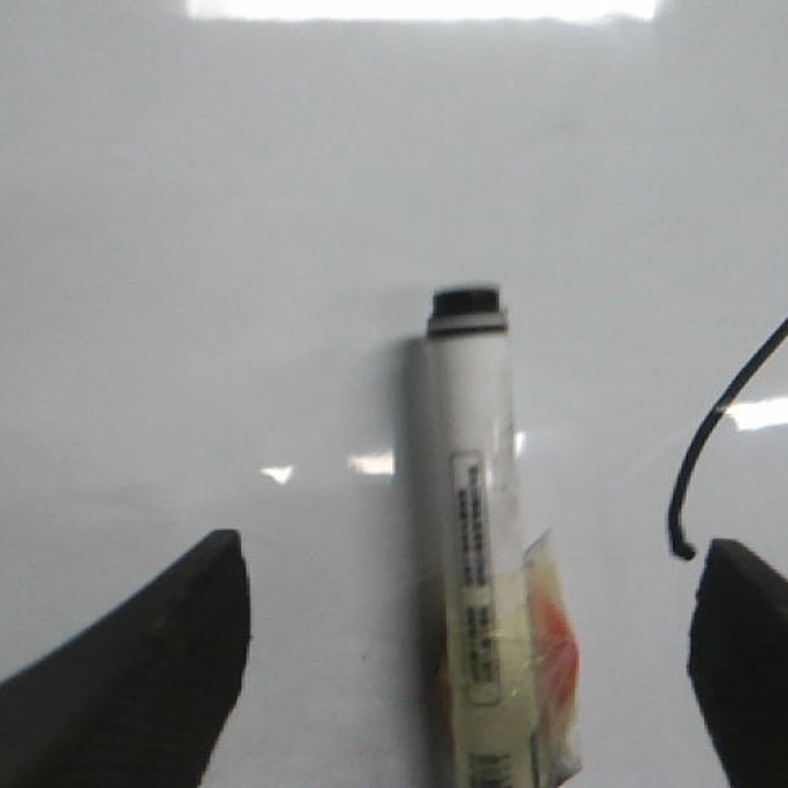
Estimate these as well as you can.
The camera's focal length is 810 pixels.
How far is the marker at column 470, row 560 from my fingertips?
a) 3 cm
b) 2 cm
c) 1 cm
a)

